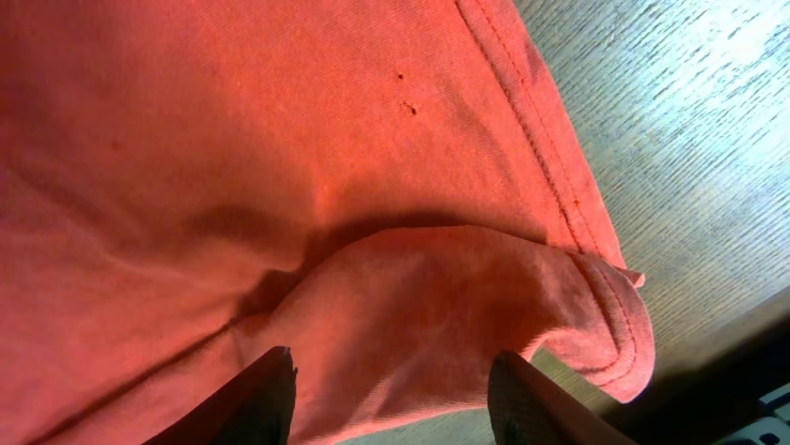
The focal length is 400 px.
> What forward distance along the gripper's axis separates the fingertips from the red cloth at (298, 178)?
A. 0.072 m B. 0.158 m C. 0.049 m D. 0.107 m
A
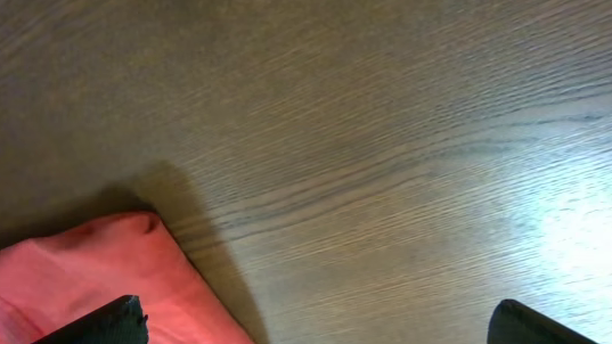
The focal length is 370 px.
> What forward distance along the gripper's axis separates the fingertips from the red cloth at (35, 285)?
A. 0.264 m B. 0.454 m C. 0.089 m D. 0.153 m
D
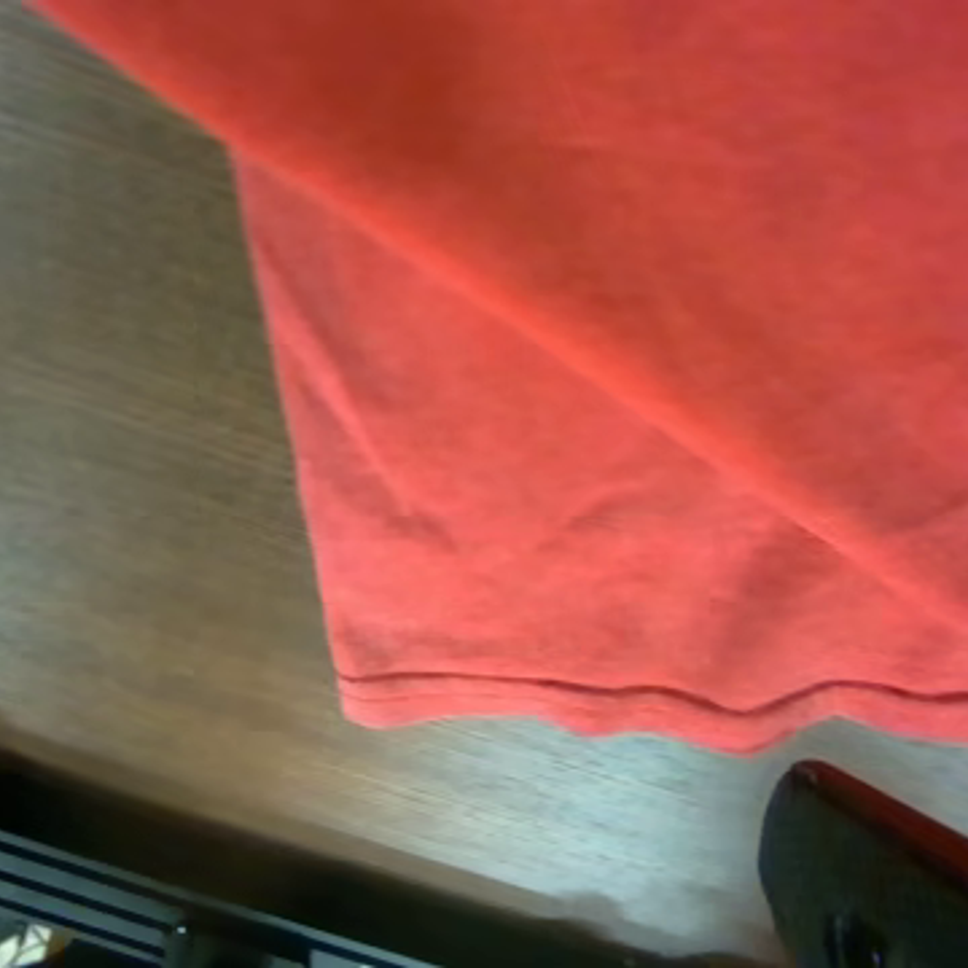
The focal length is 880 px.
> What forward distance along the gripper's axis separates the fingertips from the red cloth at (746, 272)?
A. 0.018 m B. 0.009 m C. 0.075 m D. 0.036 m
C
